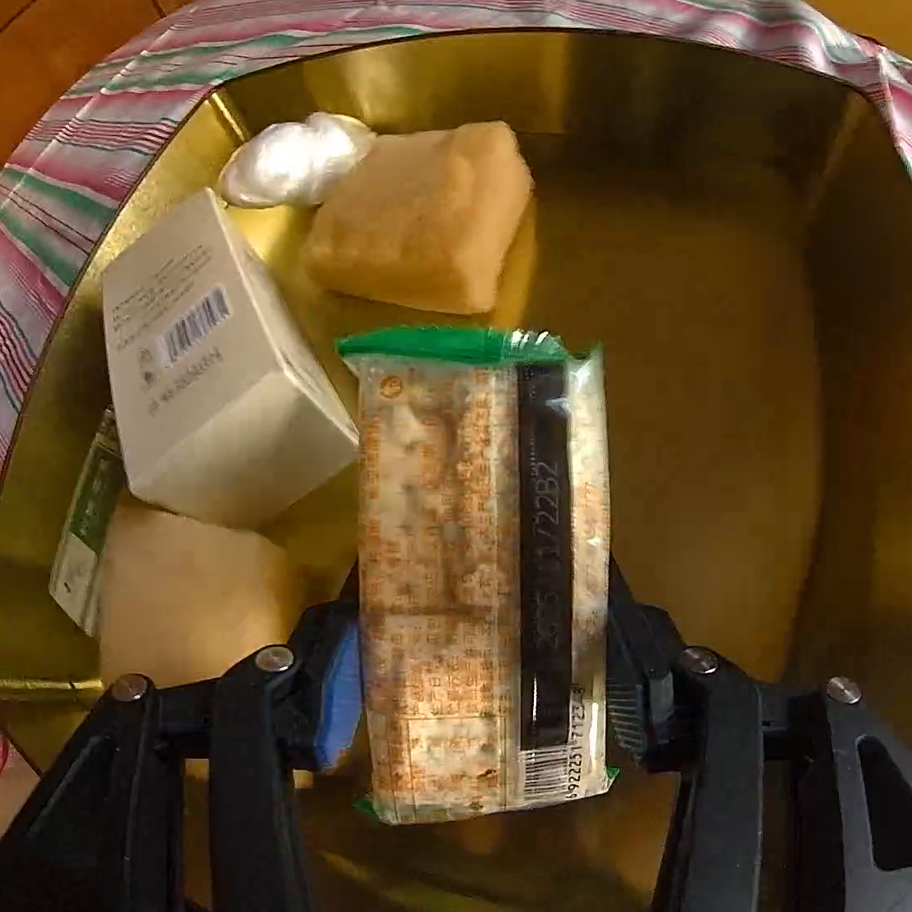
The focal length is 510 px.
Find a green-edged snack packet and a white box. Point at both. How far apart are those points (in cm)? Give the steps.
Green-edged snack packet: pixel (476, 554), depth ~ 9.2 cm
White box: pixel (212, 362), depth ~ 10.7 cm
Offset across the image ~ 7.3 cm
Depth offset = 10.7 - 9.2 = 1.5 cm
Straight-line distance = sqrt(offset across the image**2 + depth offset**2) = sqrt(7.3**2 + 1.5**2) = 7.5 cm
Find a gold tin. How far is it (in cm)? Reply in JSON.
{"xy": [888, 362], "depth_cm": 11.5}
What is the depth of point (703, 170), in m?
0.169
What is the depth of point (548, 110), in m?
0.171
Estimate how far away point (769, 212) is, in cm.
16.0
